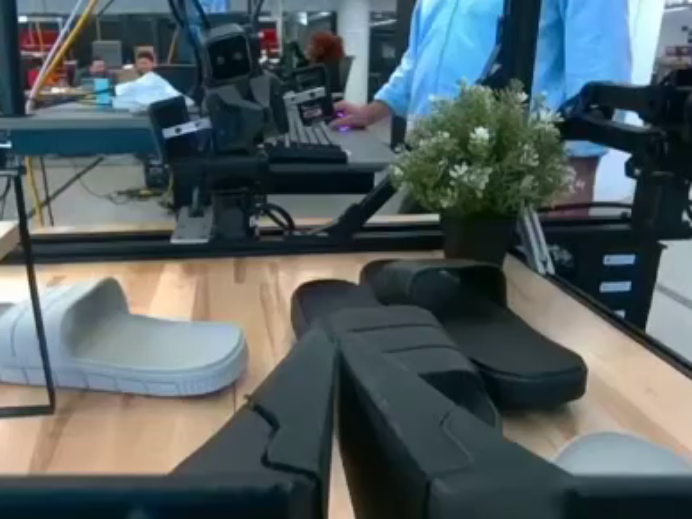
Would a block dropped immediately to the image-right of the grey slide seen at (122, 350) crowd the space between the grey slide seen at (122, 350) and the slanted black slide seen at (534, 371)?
yes

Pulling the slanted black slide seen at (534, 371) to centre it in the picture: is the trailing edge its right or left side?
right

